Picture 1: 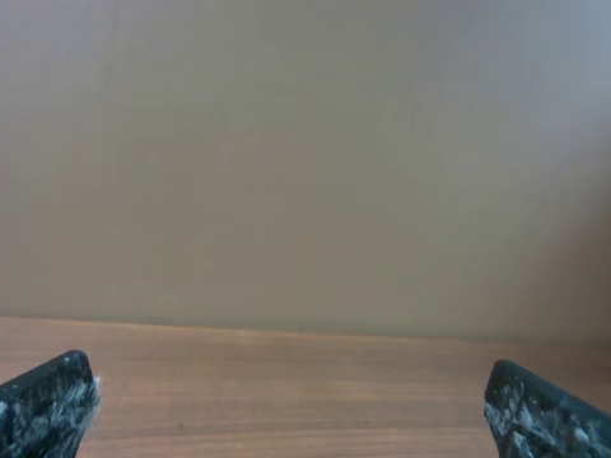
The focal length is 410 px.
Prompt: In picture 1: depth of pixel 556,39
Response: That's 63.5 cm.

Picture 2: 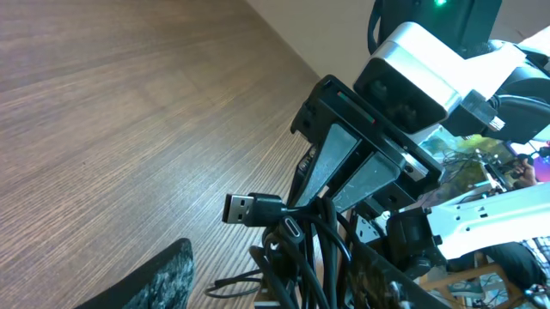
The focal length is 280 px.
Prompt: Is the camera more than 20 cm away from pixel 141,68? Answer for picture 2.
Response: yes

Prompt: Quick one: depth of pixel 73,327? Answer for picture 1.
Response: Close to 57.2 cm.

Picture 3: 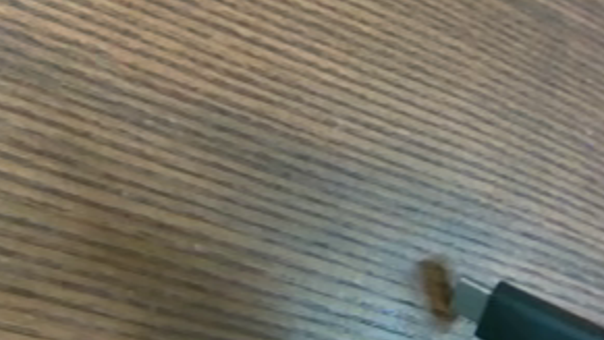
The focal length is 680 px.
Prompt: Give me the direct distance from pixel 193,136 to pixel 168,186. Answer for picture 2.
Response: About 10.2 cm, straight-line.

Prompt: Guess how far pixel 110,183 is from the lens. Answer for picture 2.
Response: I'd estimate 32.0 cm.

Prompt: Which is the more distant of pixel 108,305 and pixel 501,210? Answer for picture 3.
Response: Probably pixel 501,210.

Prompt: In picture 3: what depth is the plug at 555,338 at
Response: I'd say 12.5 cm.

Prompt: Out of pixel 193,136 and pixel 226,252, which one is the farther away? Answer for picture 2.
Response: Pixel 193,136, I'd say.

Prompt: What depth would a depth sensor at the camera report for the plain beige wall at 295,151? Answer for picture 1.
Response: 61.0 cm or so.

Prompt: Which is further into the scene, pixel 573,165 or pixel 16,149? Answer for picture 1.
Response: Pixel 573,165.

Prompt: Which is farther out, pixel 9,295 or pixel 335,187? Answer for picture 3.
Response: It would be pixel 335,187.

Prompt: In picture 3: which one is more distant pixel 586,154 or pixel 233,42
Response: Pixel 586,154, by depth.

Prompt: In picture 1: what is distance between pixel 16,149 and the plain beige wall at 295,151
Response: Approximately 37.5 cm.

